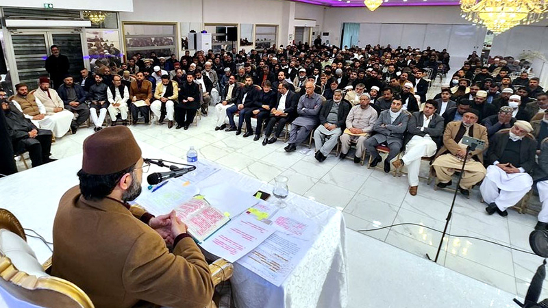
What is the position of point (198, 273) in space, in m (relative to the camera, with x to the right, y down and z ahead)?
(-0.29, 0.47, 1.23)

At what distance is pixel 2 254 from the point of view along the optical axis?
0.99 metres

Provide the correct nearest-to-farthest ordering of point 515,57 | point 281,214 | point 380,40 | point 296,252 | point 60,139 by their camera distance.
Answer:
point 296,252, point 281,214, point 60,139, point 515,57, point 380,40

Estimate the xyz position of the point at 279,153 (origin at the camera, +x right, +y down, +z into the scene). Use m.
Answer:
(0.09, -0.01, 5.45)

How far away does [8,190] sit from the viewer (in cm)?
234

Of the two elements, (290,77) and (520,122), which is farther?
(290,77)

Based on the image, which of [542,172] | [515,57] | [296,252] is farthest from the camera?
[515,57]

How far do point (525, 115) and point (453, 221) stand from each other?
3.36 m

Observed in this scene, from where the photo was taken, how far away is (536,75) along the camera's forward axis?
12.5m

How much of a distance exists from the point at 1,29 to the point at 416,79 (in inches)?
383

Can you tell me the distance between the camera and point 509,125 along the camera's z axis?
14.9ft

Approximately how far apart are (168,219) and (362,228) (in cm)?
244

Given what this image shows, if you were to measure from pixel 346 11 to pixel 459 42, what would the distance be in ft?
21.0

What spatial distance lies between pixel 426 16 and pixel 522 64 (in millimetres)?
5756

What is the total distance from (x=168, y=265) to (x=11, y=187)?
6.67ft

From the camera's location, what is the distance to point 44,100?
5.41 metres

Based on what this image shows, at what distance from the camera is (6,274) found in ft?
3.01

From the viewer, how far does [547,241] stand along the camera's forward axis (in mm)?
1831

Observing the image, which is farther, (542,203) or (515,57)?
(515,57)

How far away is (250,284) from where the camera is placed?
149 centimetres

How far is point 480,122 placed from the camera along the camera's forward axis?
5.28 meters

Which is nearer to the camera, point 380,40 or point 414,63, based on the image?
point 414,63

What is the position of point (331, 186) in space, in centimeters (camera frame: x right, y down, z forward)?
(80, 45, 438)
